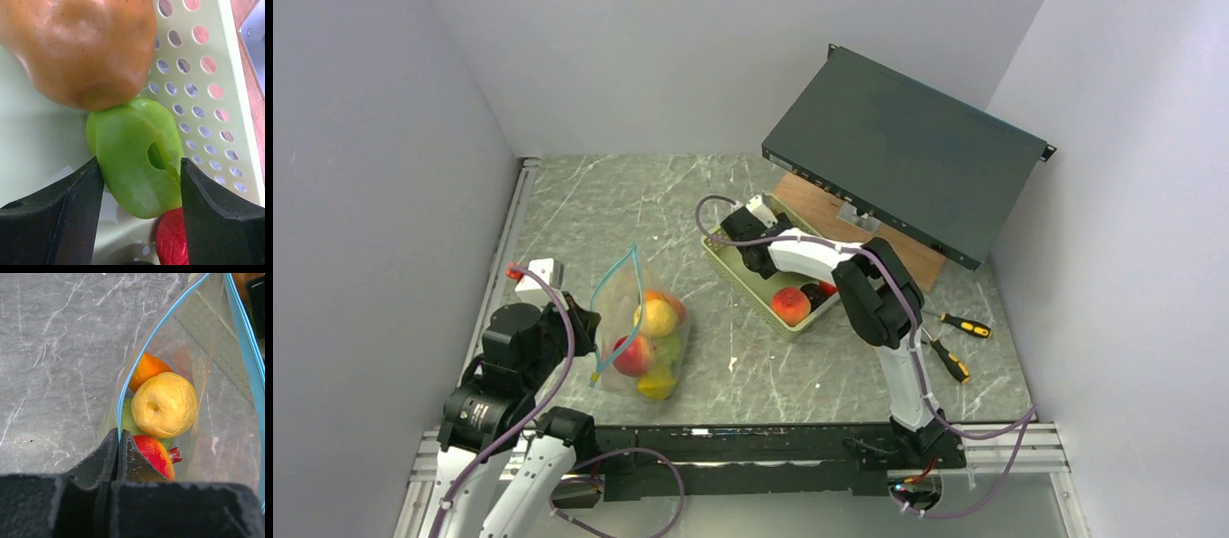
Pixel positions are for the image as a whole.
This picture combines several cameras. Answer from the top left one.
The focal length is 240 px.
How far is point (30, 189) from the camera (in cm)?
13.9
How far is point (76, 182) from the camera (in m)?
0.098
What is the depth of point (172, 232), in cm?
18.7
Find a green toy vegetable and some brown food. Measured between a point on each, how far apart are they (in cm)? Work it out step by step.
Green toy vegetable: at (125, 144), depth ≈ 12.4 cm
Brown food: at (73, 50), depth ≈ 8.8 cm
Offset across the image ≈ 4.0 cm
Depth offset = 12.4 - 8.8 = 3.6 cm
Distance = √(offset across the image² + depth offset²) = √(4.0² + 3.6²) = 5.4 cm
